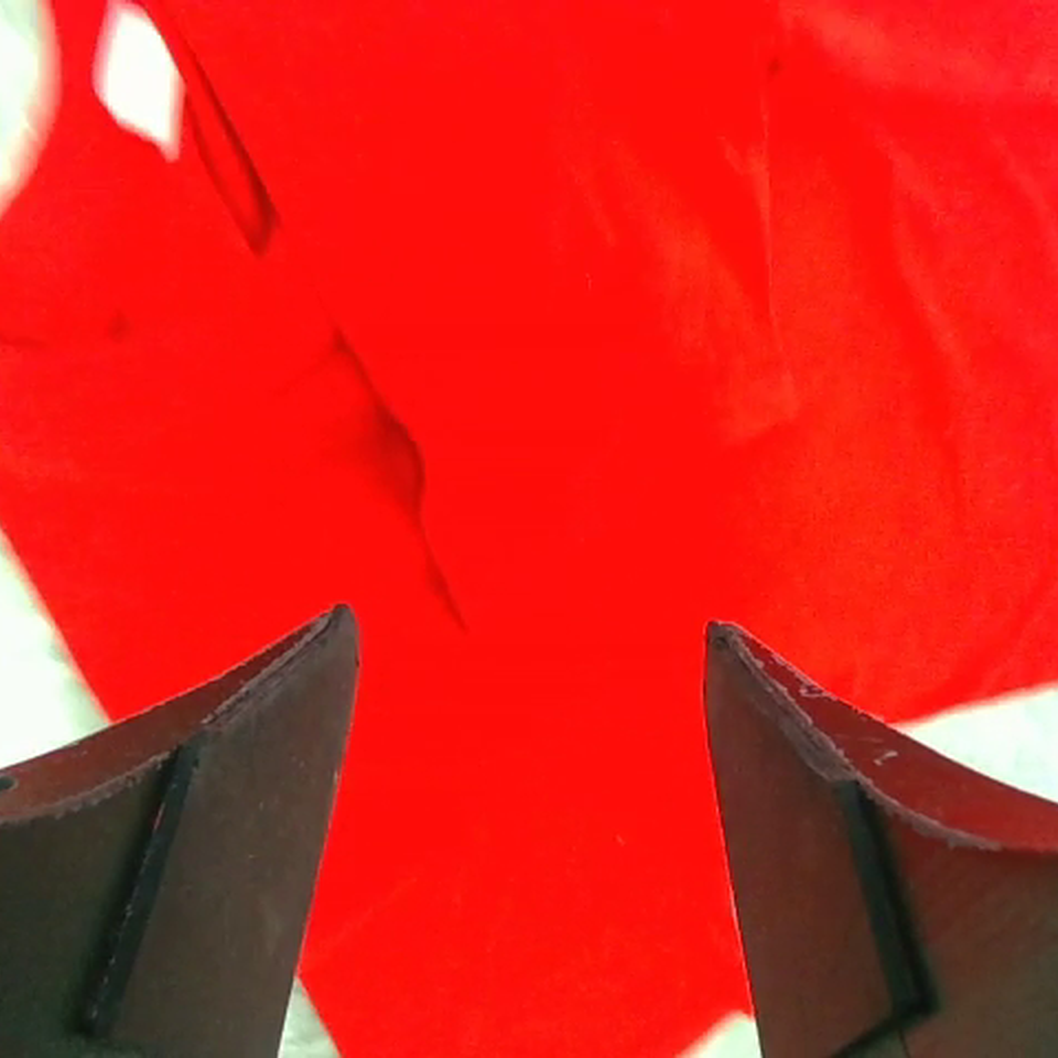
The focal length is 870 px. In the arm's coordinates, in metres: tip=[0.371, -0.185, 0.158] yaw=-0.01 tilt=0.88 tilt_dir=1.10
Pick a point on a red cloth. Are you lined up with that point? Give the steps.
Red cloth: pixel (554, 336)
Spot straight below the gripper: (333, 538)
Error right in the image ≈ 0.075 m
Error up in the image ≈ 0.068 m
Image right, in the arm's axes = (cos(yaw), sin(yaw)) = (cos(-0.01), sin(-0.01)) = (1.000, -0.010)
Image up, in the arm's axes = (-sin(yaw), cos(yaw)) = (0.010, 1.000)
Move = error right × image right + error up × image up = 0.075 × (1.000, -0.010) + 0.068 × (0.010, 1.000) = (0.076, 0.067) m
Target = tip + move = (0.371, -0.185) + (0.076, 0.067) = (0.447, -0.118) m
Distance to move = √(0.076² + 0.067²) = 0.101 m
Lined up (within 0.02 m)? 0.101 ≥ 0.02, so no
